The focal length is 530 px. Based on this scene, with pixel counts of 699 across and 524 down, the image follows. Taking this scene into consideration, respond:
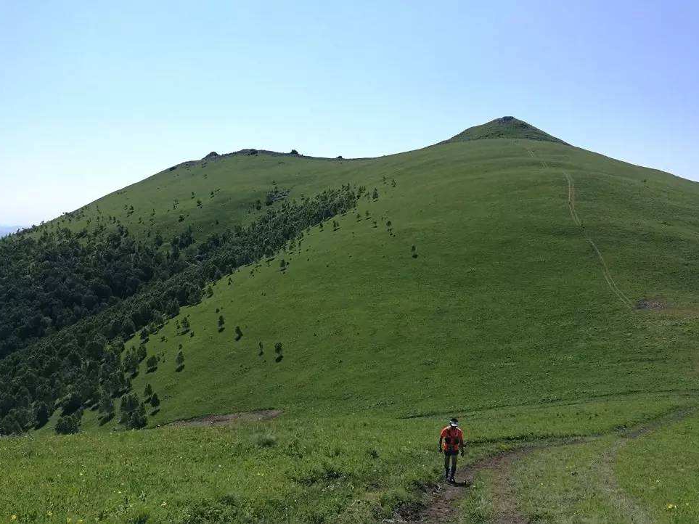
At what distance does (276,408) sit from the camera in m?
48.0

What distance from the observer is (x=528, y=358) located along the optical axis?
47.9 m

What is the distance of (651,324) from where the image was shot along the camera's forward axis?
5062 cm

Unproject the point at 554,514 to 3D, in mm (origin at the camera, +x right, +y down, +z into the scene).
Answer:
(7105, 8812, 18600)

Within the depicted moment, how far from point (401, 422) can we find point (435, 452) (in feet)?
28.0

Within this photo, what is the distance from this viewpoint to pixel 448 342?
52805mm

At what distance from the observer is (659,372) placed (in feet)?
138

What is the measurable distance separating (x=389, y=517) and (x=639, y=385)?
30.3 m

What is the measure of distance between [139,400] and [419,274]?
37339 mm

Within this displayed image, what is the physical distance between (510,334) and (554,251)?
22.4m

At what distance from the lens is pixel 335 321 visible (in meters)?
62.4

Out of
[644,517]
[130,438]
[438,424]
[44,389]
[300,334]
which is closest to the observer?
[644,517]

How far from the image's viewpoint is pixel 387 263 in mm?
74748

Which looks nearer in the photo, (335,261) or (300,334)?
(300,334)

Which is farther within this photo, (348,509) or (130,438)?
(130,438)

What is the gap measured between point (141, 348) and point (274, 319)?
21259 mm

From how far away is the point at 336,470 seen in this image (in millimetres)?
21412

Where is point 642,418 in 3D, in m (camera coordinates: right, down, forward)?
(18.08, 9.71, 33.32)

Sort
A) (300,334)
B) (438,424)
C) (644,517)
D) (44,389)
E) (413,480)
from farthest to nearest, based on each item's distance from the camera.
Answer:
(44,389) → (300,334) → (438,424) → (413,480) → (644,517)

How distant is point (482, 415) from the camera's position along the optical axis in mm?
37208

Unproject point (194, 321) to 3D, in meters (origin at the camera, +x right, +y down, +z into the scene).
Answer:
(-22.88, 8.89, 77.01)

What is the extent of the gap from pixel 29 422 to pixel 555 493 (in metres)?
67.6

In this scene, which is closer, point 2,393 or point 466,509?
point 466,509
